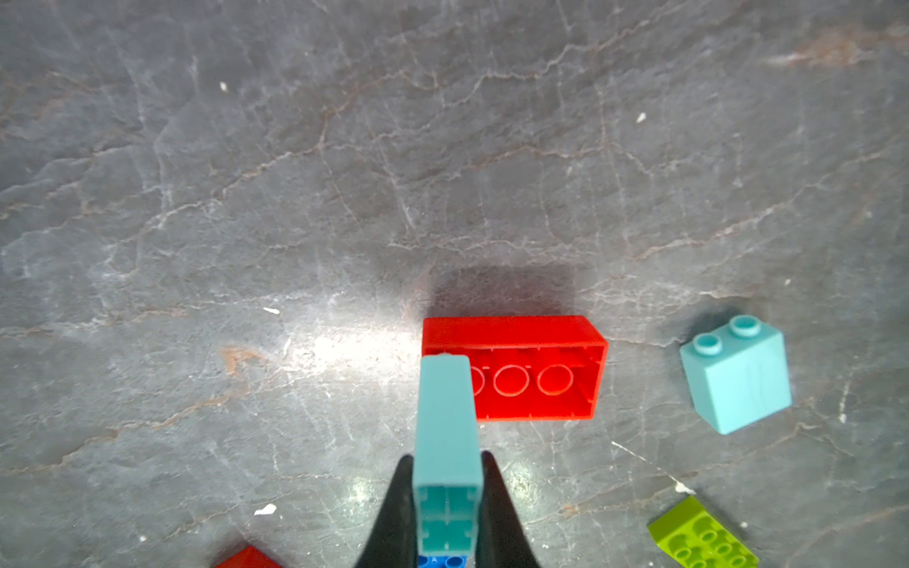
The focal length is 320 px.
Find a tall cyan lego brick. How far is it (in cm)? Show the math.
Pixel: (446, 456)
Endpoints: (414, 455), (480, 455)
Size in pixels = 480 - 414 = 66 px
Physical size ≈ 1.5 cm
Depth = focal length · physical size / size in pixels = 320 · 1.5 / 66 = 7.3 cm
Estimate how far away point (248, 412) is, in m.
0.14
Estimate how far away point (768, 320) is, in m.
0.14
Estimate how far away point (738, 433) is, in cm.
16.3
